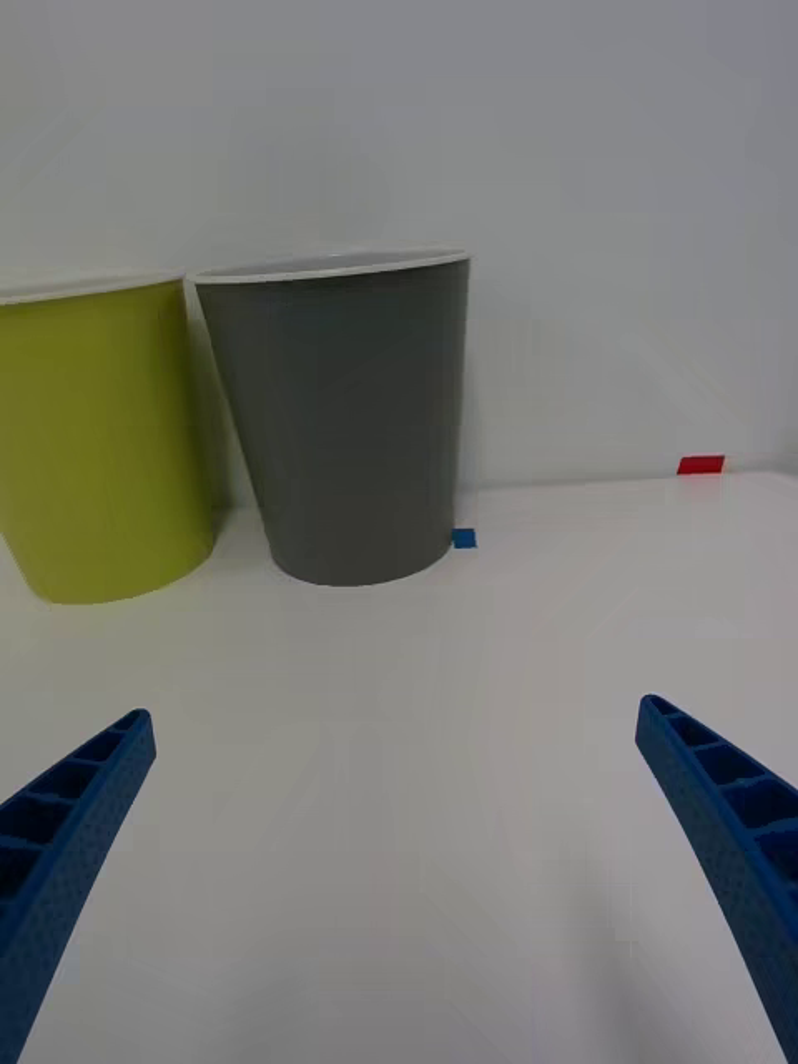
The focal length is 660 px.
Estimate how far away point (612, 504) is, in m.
0.603
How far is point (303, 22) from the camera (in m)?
0.495
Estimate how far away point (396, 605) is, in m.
0.474
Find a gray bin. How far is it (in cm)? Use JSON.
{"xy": [344, 408], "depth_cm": 43.1}
